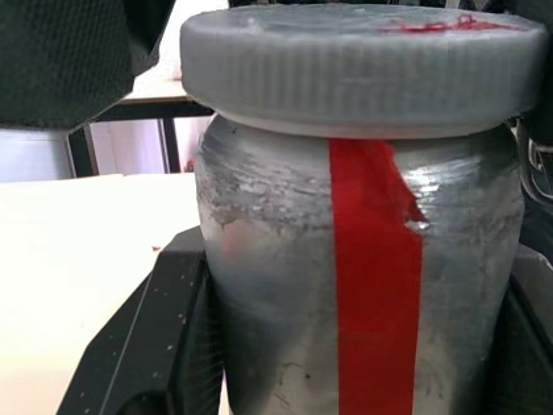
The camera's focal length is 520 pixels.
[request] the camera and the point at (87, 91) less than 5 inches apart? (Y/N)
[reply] Y
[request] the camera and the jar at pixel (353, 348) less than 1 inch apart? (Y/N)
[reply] N
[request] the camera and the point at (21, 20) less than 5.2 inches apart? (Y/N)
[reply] Y
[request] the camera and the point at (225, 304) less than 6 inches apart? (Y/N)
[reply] Y
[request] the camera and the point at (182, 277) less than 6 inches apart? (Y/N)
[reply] Y
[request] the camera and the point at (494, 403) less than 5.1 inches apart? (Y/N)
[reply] Y
